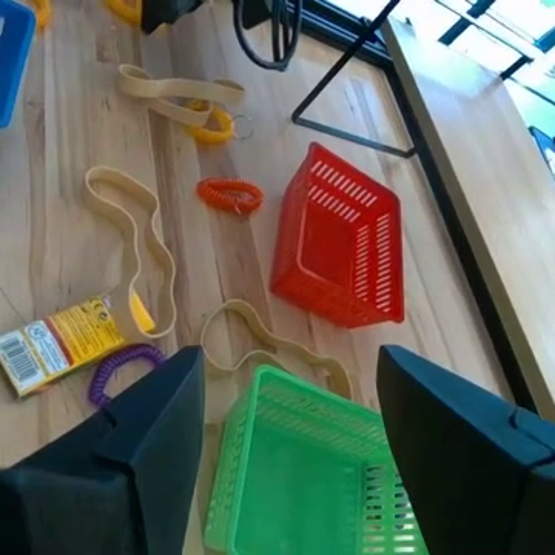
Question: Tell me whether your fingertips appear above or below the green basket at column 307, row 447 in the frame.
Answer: above

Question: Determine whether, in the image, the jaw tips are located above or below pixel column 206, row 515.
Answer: above

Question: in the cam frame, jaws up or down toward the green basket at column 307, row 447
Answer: down

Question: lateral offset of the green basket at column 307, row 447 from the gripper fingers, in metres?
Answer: right by 0.028 meters

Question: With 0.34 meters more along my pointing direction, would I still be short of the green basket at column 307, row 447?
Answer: no

